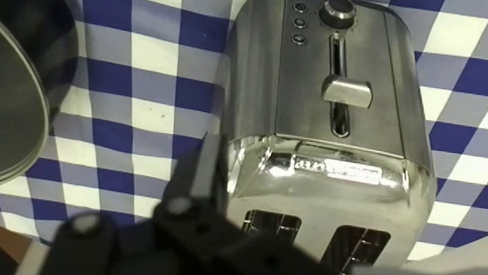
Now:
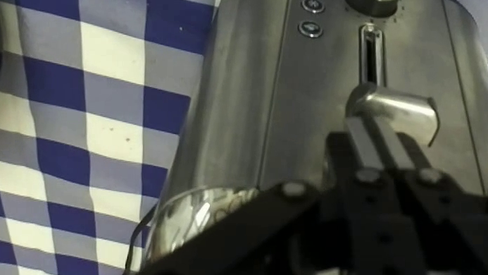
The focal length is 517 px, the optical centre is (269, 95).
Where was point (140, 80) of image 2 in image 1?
[174, 72]
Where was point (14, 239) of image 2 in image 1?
[67, 199]
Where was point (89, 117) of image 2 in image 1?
[134, 101]
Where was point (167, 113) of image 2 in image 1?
[194, 95]
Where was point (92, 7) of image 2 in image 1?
[141, 22]
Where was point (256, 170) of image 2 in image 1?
[272, 126]
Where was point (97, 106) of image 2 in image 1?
[140, 92]
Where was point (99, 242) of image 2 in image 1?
[136, 198]
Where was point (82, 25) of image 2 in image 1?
[133, 35]
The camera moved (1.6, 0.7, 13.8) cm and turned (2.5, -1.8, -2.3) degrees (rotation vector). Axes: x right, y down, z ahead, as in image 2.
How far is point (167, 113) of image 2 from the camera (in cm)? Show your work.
Same point in image 1: (194, 95)
Lens distortion: small
Corrected for the turn = (194, 95) rotated by (-2.5, 1.8, 2.3) degrees = (210, 115)
Disparity in x = 210 - 167 = 43 px
Pixels from centre = 210 - 269 = -59 px
Depth = (focal length × move right - pixels from centre × move ahead) / disparity = (517 × 1.6 - (-59) × 13.8) / 43 = (827.2 - (-814.2)) / 43 = 1641.4 / 43 = 38.2 cm
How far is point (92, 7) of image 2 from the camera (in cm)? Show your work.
Same point in image 1: (141, 22)
Lens distortion: small
Corrected for the turn = (141, 22) rotated by (-2.5, 1.8, 2.3) degrees = (161, 41)
Disparity in x = 161 - 92 = 69 px
Pixels from centre = 161 - 269 = -108 px
Depth = (focal length × move right - pixels from centre × move ahead) / disparity = (517 × 1.6 - (-108) × 13.8) / 69 = (827.2 - (-1490.4)) / 69 = 2317.6 / 69 = 33.6 cm
